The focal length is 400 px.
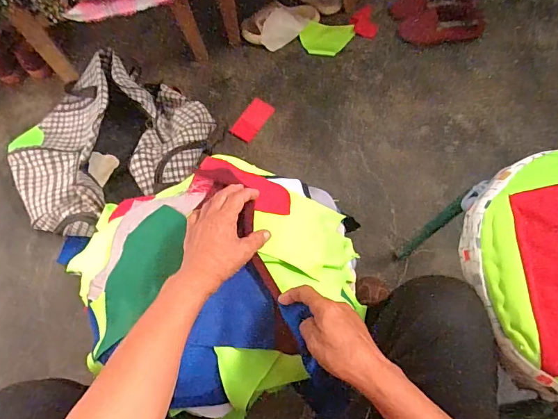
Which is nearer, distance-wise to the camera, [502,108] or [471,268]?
[471,268]

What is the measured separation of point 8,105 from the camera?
1.17 m

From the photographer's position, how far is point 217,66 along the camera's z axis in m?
1.18

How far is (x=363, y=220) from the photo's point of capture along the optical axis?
0.96 meters

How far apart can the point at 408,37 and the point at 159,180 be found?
2.705ft

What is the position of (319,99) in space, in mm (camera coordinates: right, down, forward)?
(114, -304, 1097)

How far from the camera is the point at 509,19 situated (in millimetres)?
1163

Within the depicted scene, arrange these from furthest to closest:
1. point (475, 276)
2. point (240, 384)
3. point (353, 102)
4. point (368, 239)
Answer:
point (353, 102) > point (368, 239) > point (240, 384) > point (475, 276)

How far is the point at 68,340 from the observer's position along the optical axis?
871 millimetres

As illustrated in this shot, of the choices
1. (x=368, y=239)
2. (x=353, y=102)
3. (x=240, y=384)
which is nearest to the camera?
(x=240, y=384)

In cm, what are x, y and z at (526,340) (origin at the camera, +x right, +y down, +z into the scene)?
(25.7, 13.6, 39.7)

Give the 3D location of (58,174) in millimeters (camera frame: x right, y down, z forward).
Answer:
(-536, -84, 994)

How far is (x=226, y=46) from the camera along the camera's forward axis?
3.847 feet

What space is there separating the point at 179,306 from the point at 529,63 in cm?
121.2

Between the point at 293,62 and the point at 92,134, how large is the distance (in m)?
0.58

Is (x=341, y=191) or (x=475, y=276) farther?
(x=341, y=191)

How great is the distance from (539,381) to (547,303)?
0.268 ft

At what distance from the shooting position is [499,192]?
1.529 ft

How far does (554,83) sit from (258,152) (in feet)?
2.73

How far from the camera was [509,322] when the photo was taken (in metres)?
0.41

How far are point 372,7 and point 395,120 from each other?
0.39 m

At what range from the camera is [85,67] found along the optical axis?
1092mm

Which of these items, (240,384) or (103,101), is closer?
(240,384)
